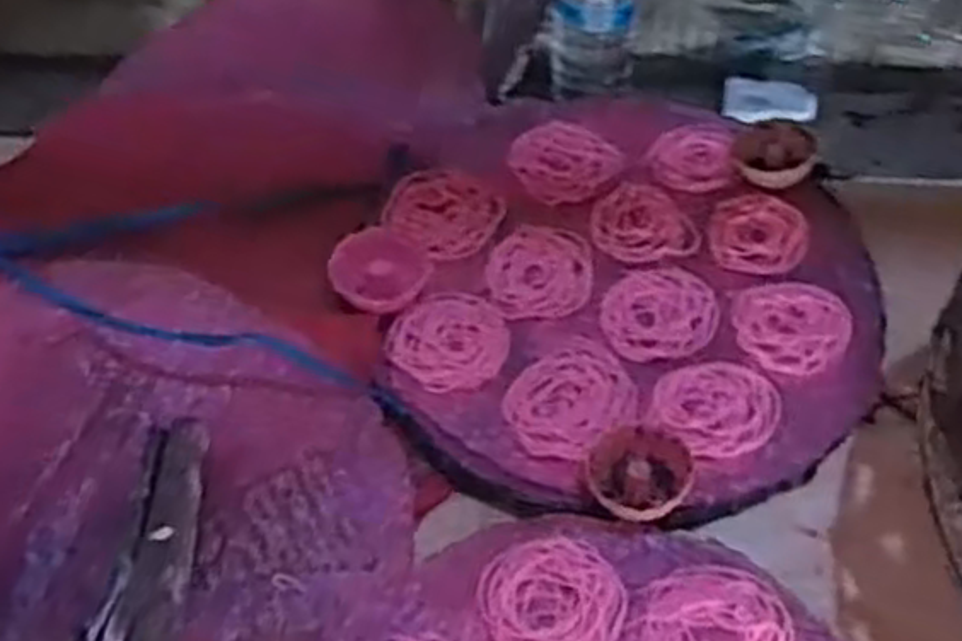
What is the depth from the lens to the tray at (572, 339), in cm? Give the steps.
Opposite edges: (332, 292), (883, 292)
Actual size parallel to the image plane ≈ 36.5 cm
Size in pixels = 883 − 332 = 551 px
Focal length ≈ 1170 px
Depth = focal length × actual size / size in pixels = 1170 × 36.5 / 551 = 77.5 cm
